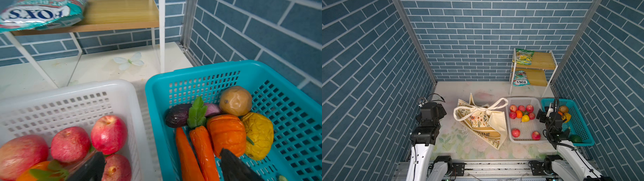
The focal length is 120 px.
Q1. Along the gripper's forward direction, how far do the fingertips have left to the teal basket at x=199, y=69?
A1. 0.171 m

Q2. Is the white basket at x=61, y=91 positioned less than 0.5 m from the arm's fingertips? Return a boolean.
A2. True

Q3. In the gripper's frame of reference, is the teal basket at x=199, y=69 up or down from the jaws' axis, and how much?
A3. 0.011 m up

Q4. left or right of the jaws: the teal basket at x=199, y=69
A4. Right

